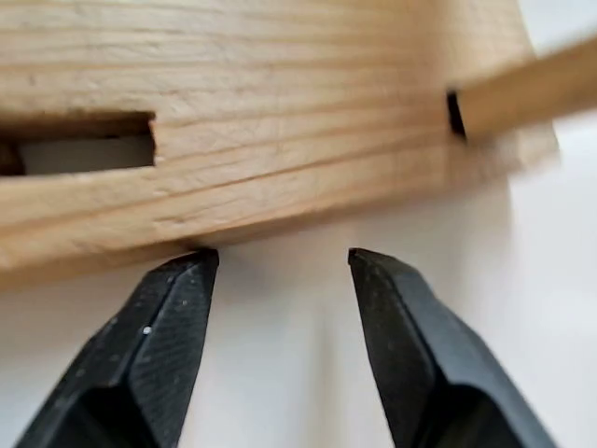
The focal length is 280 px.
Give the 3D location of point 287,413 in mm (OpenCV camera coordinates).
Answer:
(-2, 59, 96)

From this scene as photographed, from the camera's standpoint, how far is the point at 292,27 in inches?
3.43

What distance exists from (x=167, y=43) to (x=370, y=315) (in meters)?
0.091

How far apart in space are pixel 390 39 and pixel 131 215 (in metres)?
0.103

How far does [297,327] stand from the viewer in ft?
0.333

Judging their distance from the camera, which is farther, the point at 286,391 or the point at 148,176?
the point at 286,391

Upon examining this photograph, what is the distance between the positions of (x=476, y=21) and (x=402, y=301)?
5.19 inches

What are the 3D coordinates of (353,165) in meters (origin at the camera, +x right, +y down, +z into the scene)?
(0.019, -0.024, 0.092)

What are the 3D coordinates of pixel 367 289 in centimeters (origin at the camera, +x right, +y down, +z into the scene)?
(2.1, 1.4, 8.1)

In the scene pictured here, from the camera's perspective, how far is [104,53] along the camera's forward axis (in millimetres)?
69

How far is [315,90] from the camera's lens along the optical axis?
89 millimetres

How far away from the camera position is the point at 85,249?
66 millimetres

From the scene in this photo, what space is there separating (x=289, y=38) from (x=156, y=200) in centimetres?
6.3

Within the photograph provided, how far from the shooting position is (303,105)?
87 mm

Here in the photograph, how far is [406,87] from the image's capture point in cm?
10.1

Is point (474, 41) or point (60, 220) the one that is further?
point (474, 41)

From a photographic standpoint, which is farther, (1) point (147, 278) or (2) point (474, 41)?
(2) point (474, 41)

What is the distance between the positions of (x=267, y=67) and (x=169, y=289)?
68 mm

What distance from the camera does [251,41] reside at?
3.25 inches

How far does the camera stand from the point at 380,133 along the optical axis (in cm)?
9.6
